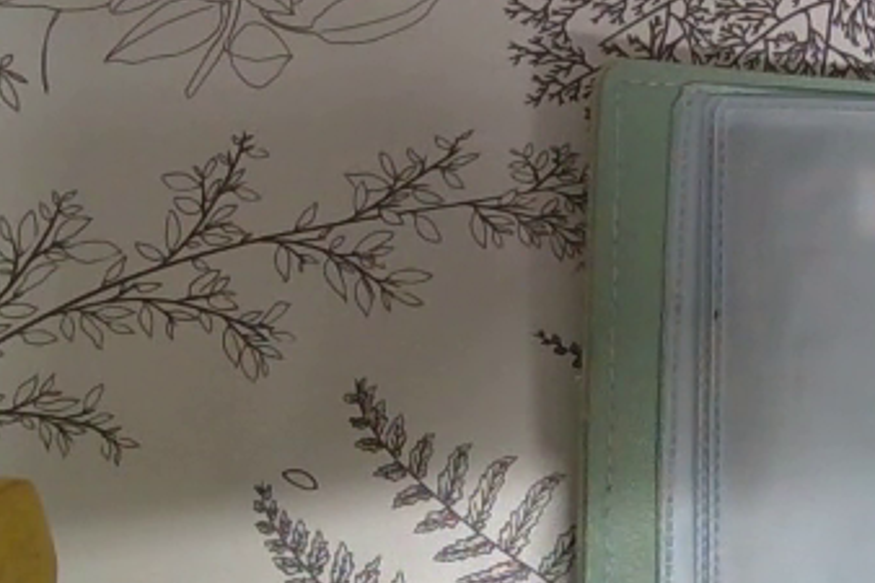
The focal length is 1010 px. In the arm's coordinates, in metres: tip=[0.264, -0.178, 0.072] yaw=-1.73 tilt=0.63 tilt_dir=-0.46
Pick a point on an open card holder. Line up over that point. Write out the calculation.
Open card holder: pixel (832, 434)
Where the gripper would land: (463, 437)
Error right in the picture ≈ 0.059 m
Error up in the picture ≈ -0.003 m
Picture right, in the arm's axes = (cos(yaw), sin(yaw)) = (cos(-1.73), sin(-1.73)) = (-0.159, -0.987)
Picture up, in the arm's axes = (-sin(yaw), cos(yaw)) = (0.987, -0.159)
Move = error right · picture right + error up · picture up = 0.059 · (-0.159, -0.987) + (-0.003) · (0.987, -0.159) = (-0.012, -0.058) m
Goal = tip + move = (0.264, -0.178) + (-0.012, -0.058) = (0.252, -0.236) m
Distance to move = √((-0.012)² + (-0.058)²) = 0.059 m
Lined up already (within 0.02 m)? 0.059 ≥ 0.02, so no
